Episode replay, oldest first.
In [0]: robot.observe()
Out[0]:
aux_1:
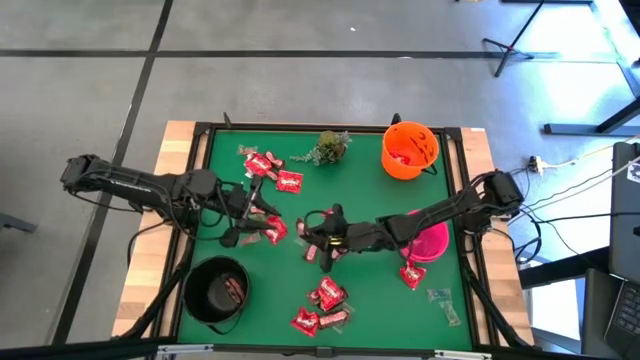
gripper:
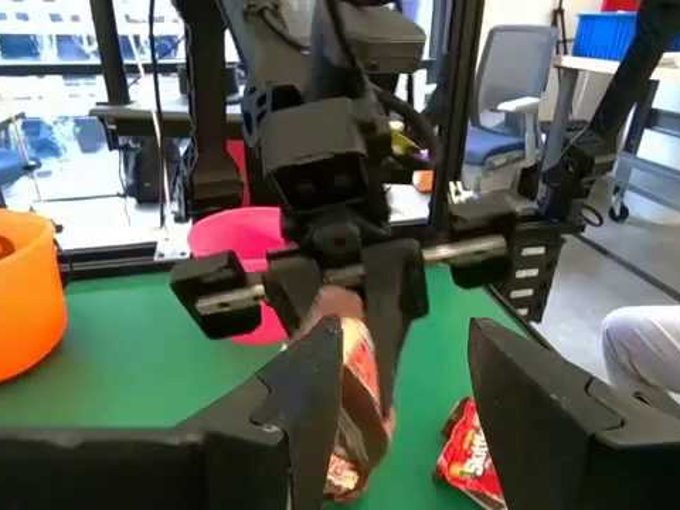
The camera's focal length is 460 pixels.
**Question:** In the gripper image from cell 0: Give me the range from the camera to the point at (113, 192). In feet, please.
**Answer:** approximately 10.4 feet

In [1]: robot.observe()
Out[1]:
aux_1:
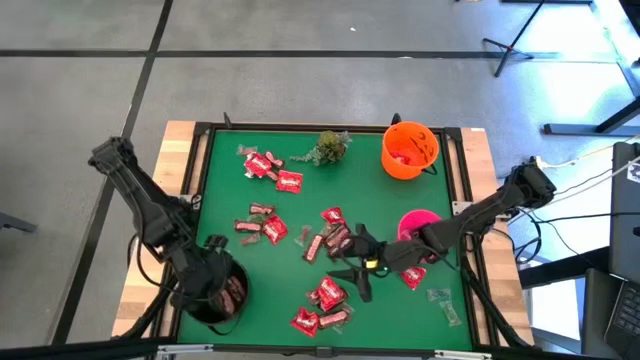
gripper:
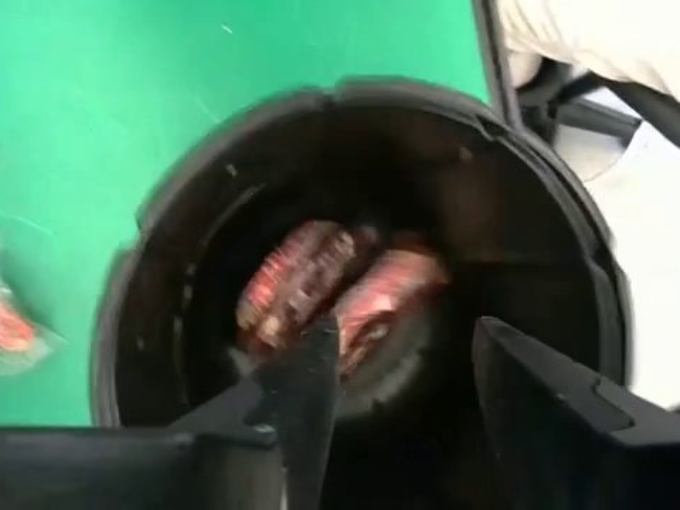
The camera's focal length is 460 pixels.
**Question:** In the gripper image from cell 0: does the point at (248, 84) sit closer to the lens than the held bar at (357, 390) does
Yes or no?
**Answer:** no

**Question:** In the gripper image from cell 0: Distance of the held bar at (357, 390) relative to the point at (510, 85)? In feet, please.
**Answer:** approximately 9.4 feet

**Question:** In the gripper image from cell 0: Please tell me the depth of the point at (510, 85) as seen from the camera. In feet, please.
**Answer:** approximately 8.7 feet

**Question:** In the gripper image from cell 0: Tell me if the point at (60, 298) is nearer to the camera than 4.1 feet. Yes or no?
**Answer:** yes

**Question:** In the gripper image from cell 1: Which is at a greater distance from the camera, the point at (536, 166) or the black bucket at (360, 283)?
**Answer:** the black bucket at (360, 283)

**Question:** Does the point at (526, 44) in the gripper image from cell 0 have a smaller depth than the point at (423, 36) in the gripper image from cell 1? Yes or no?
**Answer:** no

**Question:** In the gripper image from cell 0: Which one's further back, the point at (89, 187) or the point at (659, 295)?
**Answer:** the point at (89, 187)

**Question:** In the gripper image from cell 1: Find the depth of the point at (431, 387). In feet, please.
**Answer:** approximately 0.8 feet

